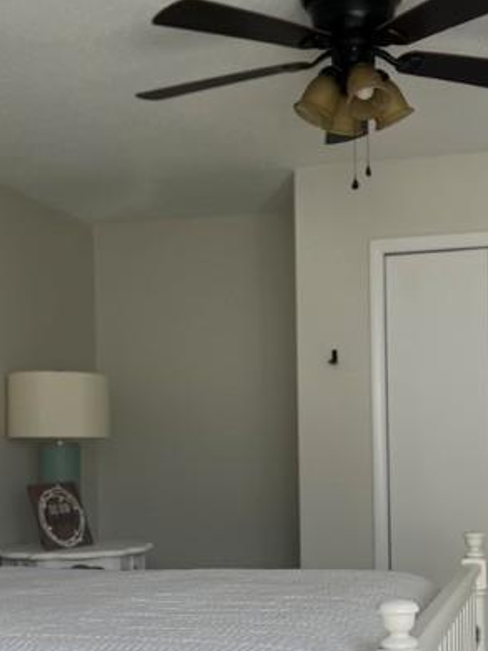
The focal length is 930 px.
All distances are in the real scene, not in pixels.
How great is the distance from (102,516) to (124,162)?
2.00 metres

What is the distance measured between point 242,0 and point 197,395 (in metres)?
2.65

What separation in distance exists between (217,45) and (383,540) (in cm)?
219

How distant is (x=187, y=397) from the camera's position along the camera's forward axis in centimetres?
504

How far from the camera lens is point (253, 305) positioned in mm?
4995

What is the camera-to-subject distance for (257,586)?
2.60m

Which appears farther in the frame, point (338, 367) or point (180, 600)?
point (338, 367)

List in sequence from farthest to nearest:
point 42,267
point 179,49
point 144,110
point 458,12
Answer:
point 42,267 > point 144,110 > point 179,49 > point 458,12

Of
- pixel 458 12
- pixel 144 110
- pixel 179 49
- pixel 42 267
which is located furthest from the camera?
pixel 42 267

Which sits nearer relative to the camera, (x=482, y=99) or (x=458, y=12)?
(x=458, y=12)

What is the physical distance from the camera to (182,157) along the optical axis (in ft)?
13.5

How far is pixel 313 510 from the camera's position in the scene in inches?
163

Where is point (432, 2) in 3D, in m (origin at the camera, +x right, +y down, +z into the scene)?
(0.41, -0.69, 2.08)

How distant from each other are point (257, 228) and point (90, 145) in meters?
1.31

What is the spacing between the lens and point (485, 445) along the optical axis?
157 inches

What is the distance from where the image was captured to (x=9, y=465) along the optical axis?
14.4ft

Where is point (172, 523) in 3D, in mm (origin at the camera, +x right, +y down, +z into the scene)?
(-389, 1070, 4980)

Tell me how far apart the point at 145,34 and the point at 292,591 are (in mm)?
1691

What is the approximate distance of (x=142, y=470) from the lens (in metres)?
5.07

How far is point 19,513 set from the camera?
4.43m

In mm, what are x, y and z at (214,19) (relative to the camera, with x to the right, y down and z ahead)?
(-61, -662, 2154)

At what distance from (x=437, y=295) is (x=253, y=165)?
0.99m

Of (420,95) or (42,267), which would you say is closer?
(420,95)
